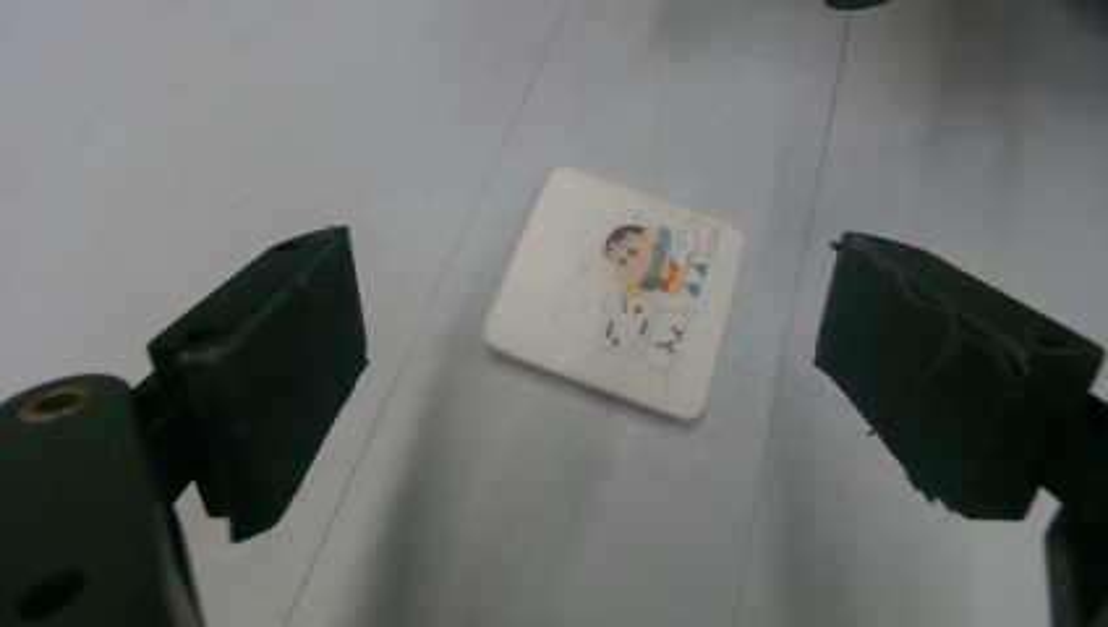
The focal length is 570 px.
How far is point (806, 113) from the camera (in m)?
0.183
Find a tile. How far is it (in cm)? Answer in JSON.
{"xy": [544, 508], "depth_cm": 13.2}
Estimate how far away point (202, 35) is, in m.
0.172
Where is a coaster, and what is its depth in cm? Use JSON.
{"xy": [610, 312], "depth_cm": 15.0}
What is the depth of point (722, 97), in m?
0.182
